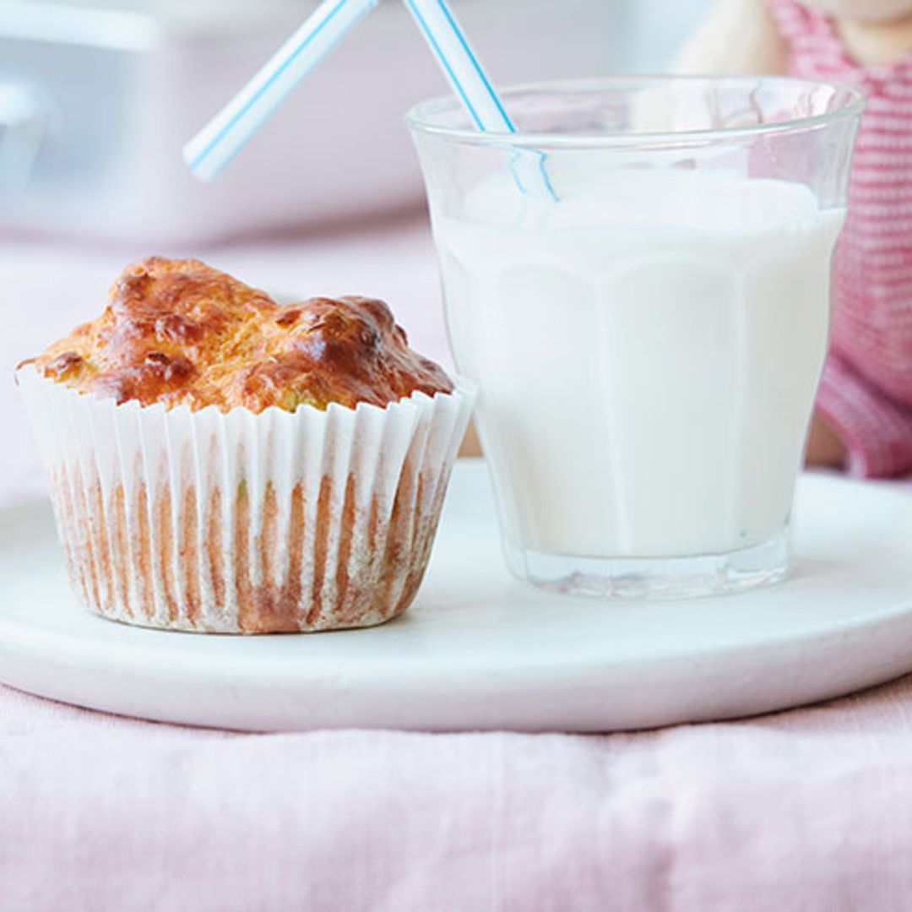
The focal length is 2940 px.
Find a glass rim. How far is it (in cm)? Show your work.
Position in the image: (627, 140)
Opposite edges: (409, 126), (865, 104)
Size in pixels = √((865 - 409)² + (126 - 104)²) = 457 px
True size ≈ 7.5 cm
Depth = focal length × true size / size in pixels = 2940 × 7.5 / 457 = 48.2 cm
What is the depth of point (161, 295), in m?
0.49
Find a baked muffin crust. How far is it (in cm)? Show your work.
Position in the image: (235, 348)
Opposite edges: (26, 362), (442, 369)
Size in pixels = √((442 - 26)² + (369 - 362)²) = 416 px
True size ≈ 6.8 cm
Depth = focal length × true size / size in pixels = 2940 × 6.8 / 416 = 48.1 cm
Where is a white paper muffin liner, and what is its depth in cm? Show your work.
Position in the image: (247, 508)
Opposite edges: (54, 501), (437, 512)
Size in pixels = √((437 - 54)² + (512 - 501)²) = 383 px
True size ≈ 6.2 cm
Depth = focal length × true size / size in pixels = 2940 × 6.2 / 383 = 47.6 cm
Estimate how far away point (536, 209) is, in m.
0.49
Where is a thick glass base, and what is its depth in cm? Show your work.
Position in the image: (654, 572)
Opposite edges: (514, 574), (788, 569)
Size in pixels = √((788 - 514)² + (574 - 569)²) = 274 px
True size ≈ 4.7 cm
Depth = focal length × true size / size in pixels = 2940 × 4.7 / 274 = 50.4 cm
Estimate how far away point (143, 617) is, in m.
0.48
